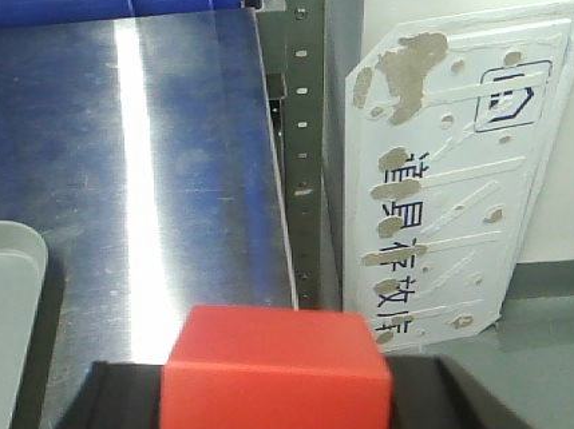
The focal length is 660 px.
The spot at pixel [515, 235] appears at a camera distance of 111.6 cm.
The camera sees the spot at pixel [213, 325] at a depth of 11.1 cm.
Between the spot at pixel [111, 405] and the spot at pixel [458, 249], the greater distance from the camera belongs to the spot at pixel [458, 249].
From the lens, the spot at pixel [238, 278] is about 35.1 cm away.
